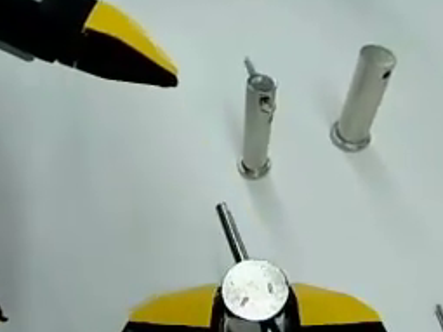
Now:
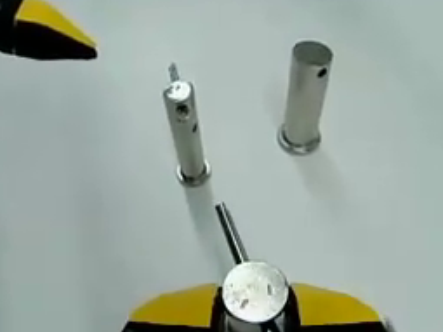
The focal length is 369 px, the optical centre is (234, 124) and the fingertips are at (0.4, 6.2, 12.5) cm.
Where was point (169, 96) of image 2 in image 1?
[250, 87]
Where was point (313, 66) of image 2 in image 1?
[379, 69]
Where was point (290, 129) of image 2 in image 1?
[345, 127]
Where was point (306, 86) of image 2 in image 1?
[368, 87]
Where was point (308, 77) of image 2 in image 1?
[372, 78]
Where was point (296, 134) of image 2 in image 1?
[349, 132]
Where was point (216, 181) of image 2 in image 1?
[275, 174]
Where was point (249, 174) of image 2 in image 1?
[307, 169]
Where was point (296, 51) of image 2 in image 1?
[363, 53]
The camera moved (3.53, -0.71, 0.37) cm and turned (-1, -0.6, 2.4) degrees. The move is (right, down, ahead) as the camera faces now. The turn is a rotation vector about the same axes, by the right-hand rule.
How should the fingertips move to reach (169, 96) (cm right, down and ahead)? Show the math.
In image 1: (250, 87)
Lens distortion: small
Without the rotation = (250, 87) rotated by (1, 0.6, -2.4) degrees = (252, 80)
Parallax in x = 252 - 169 = 83 px
Pixels from centre = 252 - 234 = 18 px
Depth = (focal length * move right - pixels from centre * move ahead) / parallax = (369 * 3.53 - 18 * 0.37) / 83 = (1302.57 - 6.66) / 83 = 1295.91 / 83 = 15.6 cm
Right of the camera = (x - centre x) * depth / focal length = (169 - 234) * 15.6 / 369 = -2.7 cm
Down from the camera = (y - centre y) * depth / focal length = (96 - 124) * 15.6 / 369 = -1.2 cm
Offset = (right, down, depth) - fingertips = (-2.7, -1.2, 15.6) - (0.4, 6.2, 12.5) = (-3.1, -7.4, 3.1) cm
Would the fingertips close on that exact spot? no
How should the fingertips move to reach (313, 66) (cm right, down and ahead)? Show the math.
In image 1: (379, 69)
Lens distortion: too large to triangulate
Estimated depth: about 16.7 cm
Right of the camera = (x - centre x) * depth / focal length = (313 - 234) * 16.7 / 369 = 3.6 cm
Down from the camera = (y - centre y) * depth / focal length = (66 - 124) * 16.7 / 369 = -2.6 cm
Offset = (right, down, depth) - fingertips = (3.6, -2.6, 16.7) - (0.4, 6.2, 12.5) = (3.2, -8.8, 4.2) cm
Would the fingertips close on that exact spot? no
